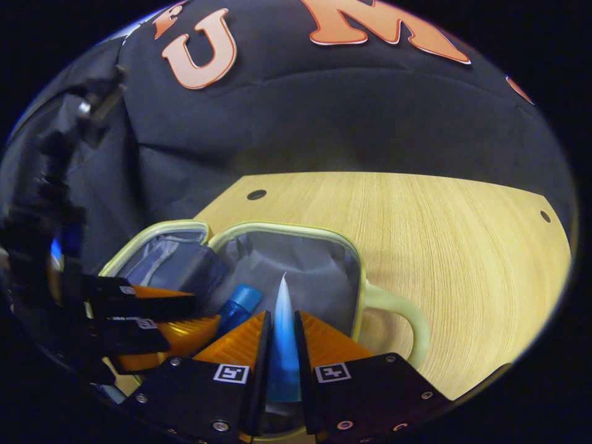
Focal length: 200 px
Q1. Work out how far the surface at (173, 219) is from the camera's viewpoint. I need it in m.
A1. 0.741 m.

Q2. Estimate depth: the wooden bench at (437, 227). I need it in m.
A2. 0.298 m.

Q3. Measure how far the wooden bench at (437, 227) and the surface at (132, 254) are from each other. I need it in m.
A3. 0.626 m.

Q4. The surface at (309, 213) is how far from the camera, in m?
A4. 0.417 m.

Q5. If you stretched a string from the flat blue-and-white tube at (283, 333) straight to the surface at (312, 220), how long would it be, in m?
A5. 0.297 m.

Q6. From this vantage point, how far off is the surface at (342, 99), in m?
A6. 0.345 m.

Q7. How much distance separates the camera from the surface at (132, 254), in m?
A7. 0.323 m.

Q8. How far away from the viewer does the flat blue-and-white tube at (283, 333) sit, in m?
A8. 0.115 m.

